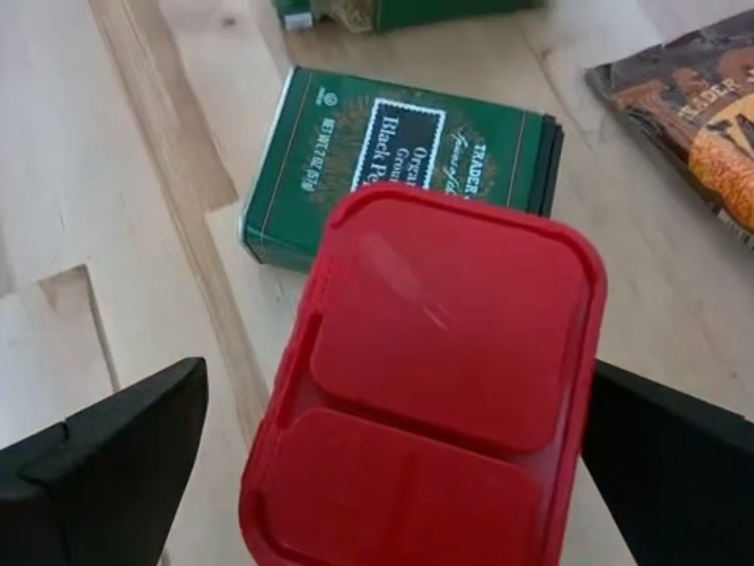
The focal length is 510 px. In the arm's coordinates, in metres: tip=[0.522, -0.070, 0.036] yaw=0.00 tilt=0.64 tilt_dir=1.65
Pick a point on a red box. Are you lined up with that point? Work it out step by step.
Red box: pixel (409, 472)
Spot straight below the gripper: (386, 376)
Offset right in the picture ≈ 0.002 m
Offset up in the picture ≈ -0.018 m
Picture right, in the arm's axes = (cos(yaw), sin(yaw)) = (cos(0.00), sin(0.00)) = (1.000, 0.000)
Picture up, in the arm's axes = (-sin(yaw), cos(yaw)) = (0.000, 1.000)
Move = offset right × picture right + offset up × picture up = 0.002 × (1.000, 0.000) + (-0.018) × (0.000, 1.000) = (0.002, -0.018) m
New position = tip + move = (0.522, -0.070) + (0.002, -0.018) = (0.524, -0.088) m
Length of the move = √(0.002² + (-0.018)²) = 0.018 m
Lined up (within 0.02 m)? 0.018 < 0.02, so yes
